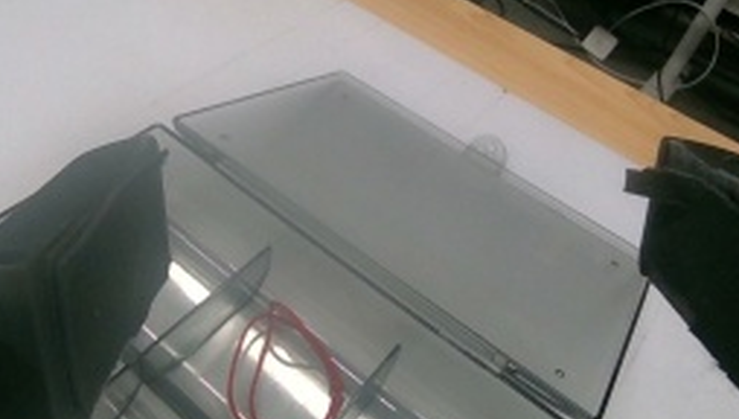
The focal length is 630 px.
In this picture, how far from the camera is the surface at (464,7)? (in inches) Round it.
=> That's 18 in.
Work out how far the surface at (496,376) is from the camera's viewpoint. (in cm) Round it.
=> 20 cm or so.
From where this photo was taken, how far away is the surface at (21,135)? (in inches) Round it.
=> Maybe 11 in.
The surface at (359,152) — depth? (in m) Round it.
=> About 0.30 m.
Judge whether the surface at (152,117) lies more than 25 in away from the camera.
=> No
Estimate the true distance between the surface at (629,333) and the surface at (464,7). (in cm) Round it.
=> Looks like 27 cm.
